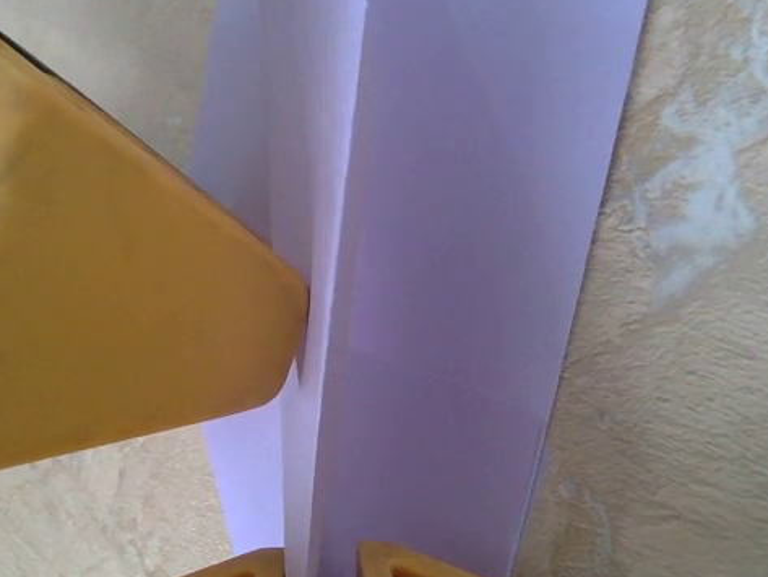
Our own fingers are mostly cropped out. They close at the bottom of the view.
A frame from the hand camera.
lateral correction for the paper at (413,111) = right
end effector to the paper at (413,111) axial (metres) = 0.038
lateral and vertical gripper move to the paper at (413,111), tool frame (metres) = right 0.013 and up 0.060
